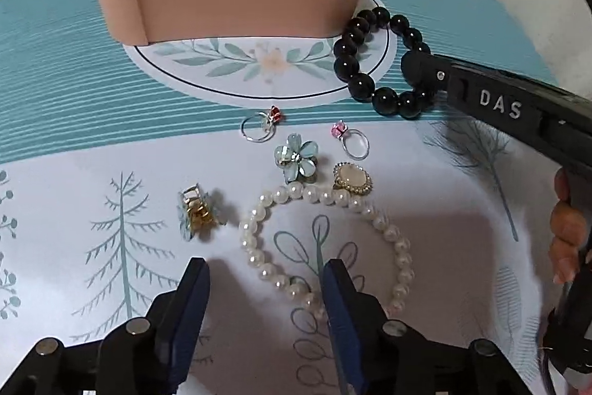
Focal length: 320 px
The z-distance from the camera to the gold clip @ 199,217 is 12.7 cm.
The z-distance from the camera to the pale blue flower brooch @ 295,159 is 14.8 cm.
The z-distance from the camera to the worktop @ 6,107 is 15.2 cm.
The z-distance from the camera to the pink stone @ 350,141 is 15.8 cm.
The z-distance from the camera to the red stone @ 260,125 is 15.7 cm.
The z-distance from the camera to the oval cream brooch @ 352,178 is 14.7 cm.
